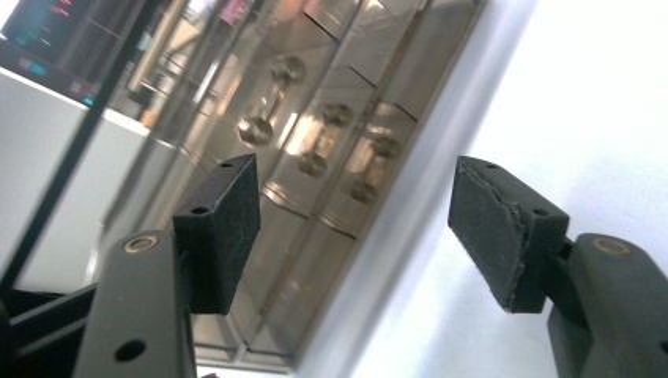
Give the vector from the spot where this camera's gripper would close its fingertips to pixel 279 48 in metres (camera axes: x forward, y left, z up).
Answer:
(0.030, 0.027, 0.052)

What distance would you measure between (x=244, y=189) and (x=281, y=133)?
56 millimetres

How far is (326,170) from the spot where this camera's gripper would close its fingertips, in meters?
0.057

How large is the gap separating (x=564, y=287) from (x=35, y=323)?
0.103 m

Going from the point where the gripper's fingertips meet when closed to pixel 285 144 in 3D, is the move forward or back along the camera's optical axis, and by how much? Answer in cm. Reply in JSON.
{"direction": "forward", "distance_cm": 4.2}

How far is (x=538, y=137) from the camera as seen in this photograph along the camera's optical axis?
138 mm

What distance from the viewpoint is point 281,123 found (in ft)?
0.479

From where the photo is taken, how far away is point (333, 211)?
6.78 inches

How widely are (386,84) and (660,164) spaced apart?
0.351 ft

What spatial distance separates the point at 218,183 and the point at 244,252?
22mm

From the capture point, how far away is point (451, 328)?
0.440 feet

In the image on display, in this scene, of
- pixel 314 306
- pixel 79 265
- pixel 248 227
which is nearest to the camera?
pixel 248 227

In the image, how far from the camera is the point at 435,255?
0.152 metres

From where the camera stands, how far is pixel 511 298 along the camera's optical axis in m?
0.080

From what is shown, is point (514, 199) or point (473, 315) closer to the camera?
point (514, 199)

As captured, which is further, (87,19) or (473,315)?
(87,19)

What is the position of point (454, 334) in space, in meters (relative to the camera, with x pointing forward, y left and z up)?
(0.132, -0.047, -0.057)

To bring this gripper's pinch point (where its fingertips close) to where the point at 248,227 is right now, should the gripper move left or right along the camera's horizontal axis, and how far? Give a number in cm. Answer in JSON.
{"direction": "left", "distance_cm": 3.0}

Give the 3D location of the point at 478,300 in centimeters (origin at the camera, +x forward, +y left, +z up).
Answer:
(13.1, -5.5, -4.3)

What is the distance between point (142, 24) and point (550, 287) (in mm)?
974

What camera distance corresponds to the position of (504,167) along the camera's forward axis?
14.4cm

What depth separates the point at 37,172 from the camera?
1045 mm

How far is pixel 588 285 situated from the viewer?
0.201 feet

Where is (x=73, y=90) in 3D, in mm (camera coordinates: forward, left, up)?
(1106, 851, 322)

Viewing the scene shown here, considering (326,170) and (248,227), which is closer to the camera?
(248,227)

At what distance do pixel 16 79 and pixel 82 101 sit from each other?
162 millimetres

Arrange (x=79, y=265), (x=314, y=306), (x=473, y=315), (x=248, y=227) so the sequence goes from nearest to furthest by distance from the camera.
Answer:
(x=248, y=227), (x=473, y=315), (x=314, y=306), (x=79, y=265)
